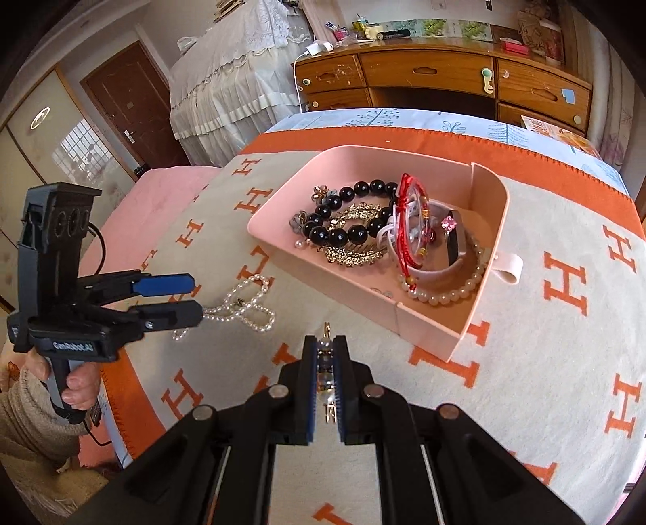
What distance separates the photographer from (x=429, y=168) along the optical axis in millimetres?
173

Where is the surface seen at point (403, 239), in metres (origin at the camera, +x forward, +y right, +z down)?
(0.132, 0.044, -0.022)

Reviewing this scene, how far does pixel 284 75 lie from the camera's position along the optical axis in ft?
2.934

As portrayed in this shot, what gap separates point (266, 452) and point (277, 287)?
6.32 inches

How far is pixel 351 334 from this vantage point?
0.164 meters

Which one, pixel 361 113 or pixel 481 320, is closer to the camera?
pixel 481 320

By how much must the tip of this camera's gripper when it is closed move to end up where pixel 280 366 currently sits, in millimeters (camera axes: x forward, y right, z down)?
(39, -32, 27)

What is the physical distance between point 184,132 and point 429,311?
2320 millimetres

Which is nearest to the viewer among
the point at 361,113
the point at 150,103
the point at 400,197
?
the point at 400,197

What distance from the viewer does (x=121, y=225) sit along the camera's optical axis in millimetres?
977

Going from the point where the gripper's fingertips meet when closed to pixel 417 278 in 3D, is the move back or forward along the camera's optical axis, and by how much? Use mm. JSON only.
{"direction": "forward", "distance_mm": 28}

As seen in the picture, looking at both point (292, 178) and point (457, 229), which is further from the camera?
point (292, 178)

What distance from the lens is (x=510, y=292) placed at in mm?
137

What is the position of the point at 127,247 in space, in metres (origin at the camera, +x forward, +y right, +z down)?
(0.759, -0.793, -0.125)

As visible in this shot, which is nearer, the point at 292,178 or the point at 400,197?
the point at 400,197

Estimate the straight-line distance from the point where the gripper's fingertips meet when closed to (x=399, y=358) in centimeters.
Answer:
5.1

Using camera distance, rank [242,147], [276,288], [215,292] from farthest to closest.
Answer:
[242,147]
[215,292]
[276,288]

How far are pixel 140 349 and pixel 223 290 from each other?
0.146 meters

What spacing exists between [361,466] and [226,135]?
1709mm

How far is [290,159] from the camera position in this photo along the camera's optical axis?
327mm

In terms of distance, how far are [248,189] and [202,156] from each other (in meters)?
1.938

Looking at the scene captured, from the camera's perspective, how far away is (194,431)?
5.5 cm

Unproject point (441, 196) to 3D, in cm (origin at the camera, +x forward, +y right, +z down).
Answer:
(18.7, 10.0, -7.0)

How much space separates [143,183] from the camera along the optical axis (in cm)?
124.6

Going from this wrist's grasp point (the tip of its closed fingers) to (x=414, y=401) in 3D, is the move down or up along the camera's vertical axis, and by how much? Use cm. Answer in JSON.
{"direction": "down", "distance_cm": 3.7}

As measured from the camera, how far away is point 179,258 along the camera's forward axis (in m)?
0.294

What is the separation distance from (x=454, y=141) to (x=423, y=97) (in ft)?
2.471
